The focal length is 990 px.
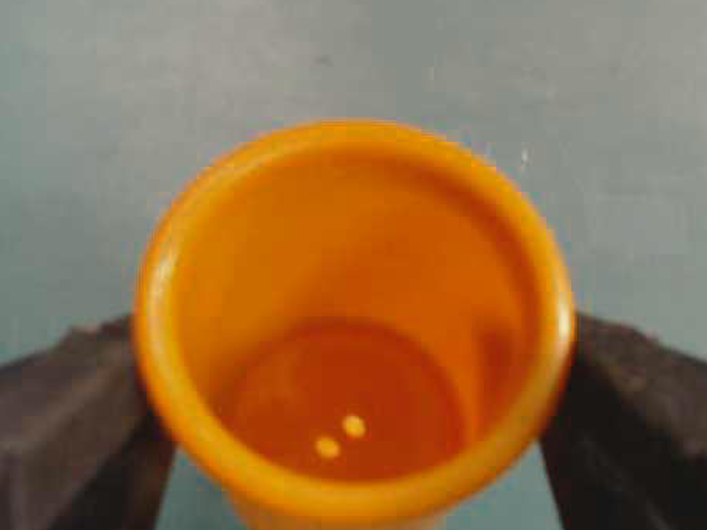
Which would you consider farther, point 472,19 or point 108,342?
point 472,19

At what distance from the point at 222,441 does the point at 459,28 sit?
217 mm

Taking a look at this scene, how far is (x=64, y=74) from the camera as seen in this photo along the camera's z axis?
28.2 centimetres

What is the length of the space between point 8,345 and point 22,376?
157mm

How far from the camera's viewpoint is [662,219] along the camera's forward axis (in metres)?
0.281

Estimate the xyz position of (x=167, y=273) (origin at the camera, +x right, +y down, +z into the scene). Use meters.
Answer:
(-0.023, 0.001, 0.121)

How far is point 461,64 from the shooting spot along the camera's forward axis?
11.64 inches

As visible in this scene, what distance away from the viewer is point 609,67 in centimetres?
30.0

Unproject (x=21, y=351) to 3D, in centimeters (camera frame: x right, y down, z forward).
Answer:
(-8.4, 2.2, 24.7)

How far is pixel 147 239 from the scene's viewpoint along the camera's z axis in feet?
0.863

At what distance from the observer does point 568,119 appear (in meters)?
0.291

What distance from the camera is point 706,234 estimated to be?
11.04 inches

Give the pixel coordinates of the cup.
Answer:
(355, 340)

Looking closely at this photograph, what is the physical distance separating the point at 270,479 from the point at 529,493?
0.492ft

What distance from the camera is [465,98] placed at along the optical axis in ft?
0.954

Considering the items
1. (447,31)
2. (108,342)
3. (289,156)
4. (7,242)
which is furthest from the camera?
(447,31)

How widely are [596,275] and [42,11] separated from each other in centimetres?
17.6

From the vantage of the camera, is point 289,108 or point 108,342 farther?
point 289,108
